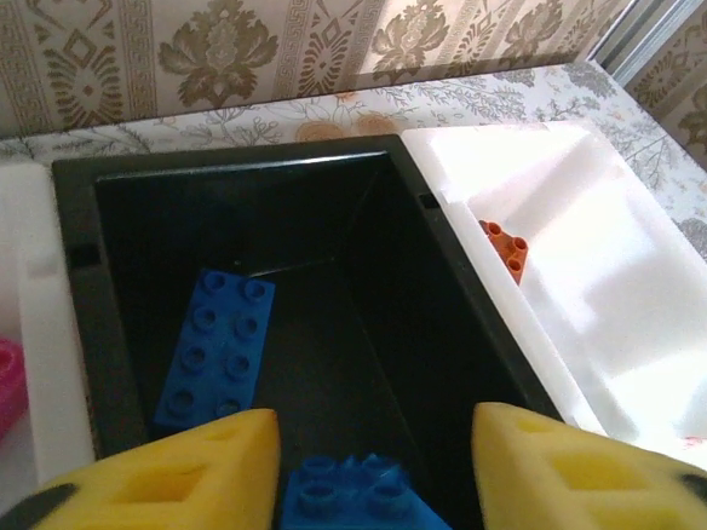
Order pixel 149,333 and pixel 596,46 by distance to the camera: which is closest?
pixel 149,333
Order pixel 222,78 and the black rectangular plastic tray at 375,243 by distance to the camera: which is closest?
the black rectangular plastic tray at 375,243
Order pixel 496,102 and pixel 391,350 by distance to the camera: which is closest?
pixel 391,350
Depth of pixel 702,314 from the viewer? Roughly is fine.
8 inches
